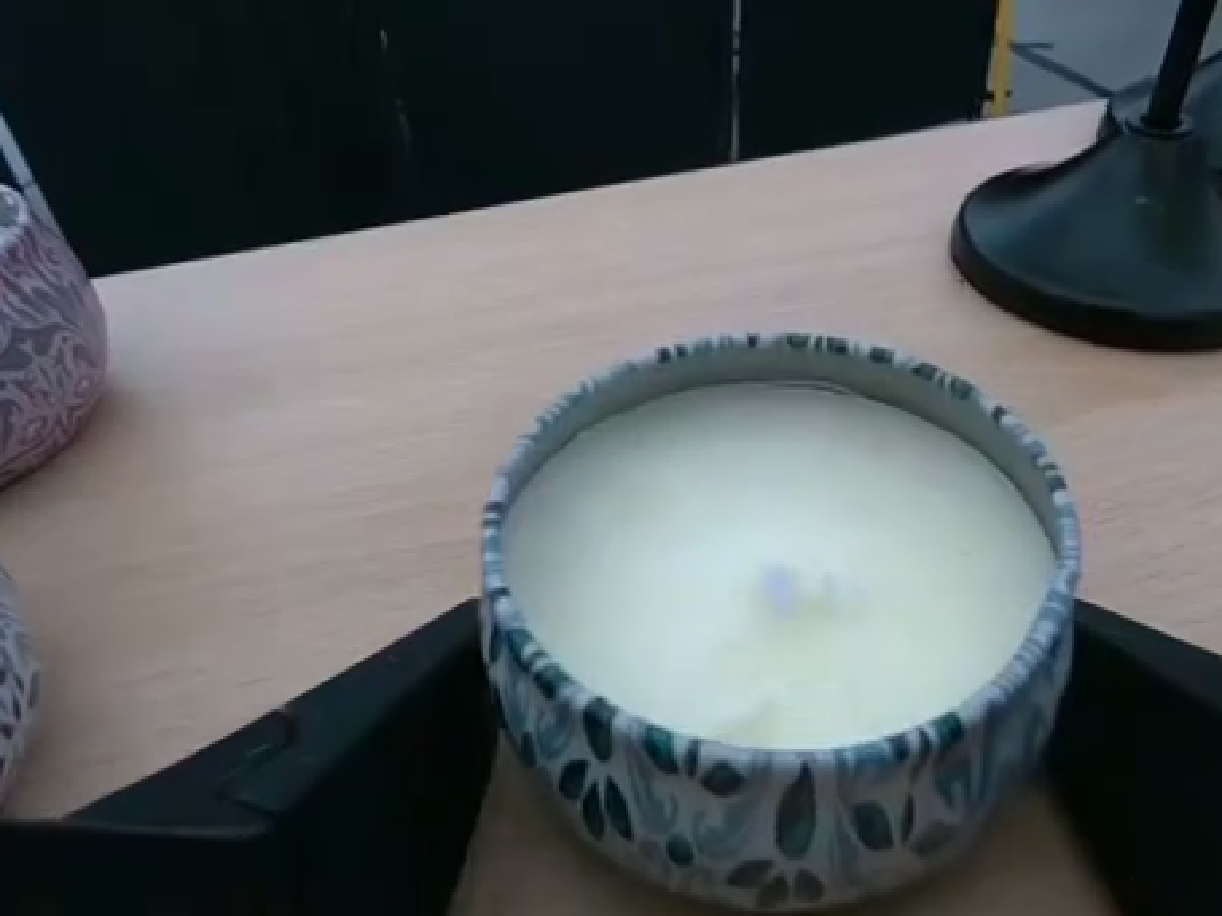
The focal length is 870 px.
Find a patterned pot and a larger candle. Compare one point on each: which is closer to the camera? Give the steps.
Patterned pot: pixel (761, 828), depth ≈ 7.3 cm
Larger candle: pixel (780, 554), depth ≈ 9.4 cm
Depths: 7.3 < 9.4
Answer: patterned pot
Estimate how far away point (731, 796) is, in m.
0.07
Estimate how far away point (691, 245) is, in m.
0.20
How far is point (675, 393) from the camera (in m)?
0.11
